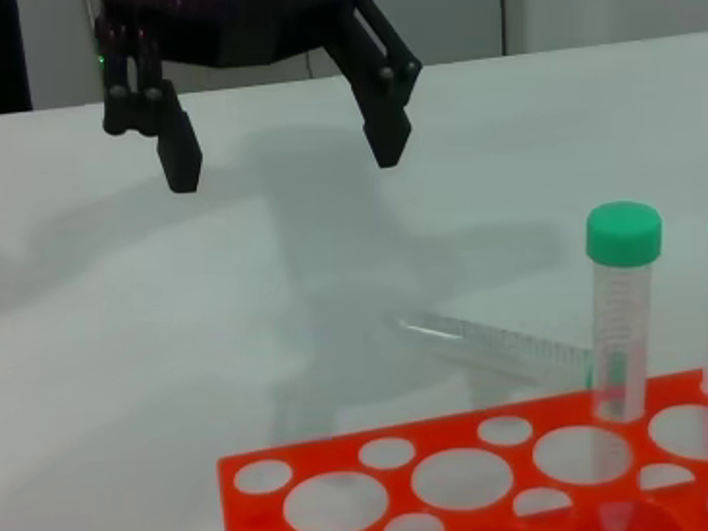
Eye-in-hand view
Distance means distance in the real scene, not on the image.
Length of the straight line joining the spot at (548, 280) and the spot at (672, 528)?

23.7 cm.

Please compute the straight-line distance between the spot at (134, 367) and the spot at (80, 448).

5.6 cm.

Estimate the distance that separates the spot at (641, 433) and the loose tube at (485, 336). If it isn't there, say 'None'.

16.3 cm.

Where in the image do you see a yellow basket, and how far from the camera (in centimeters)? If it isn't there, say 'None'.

None

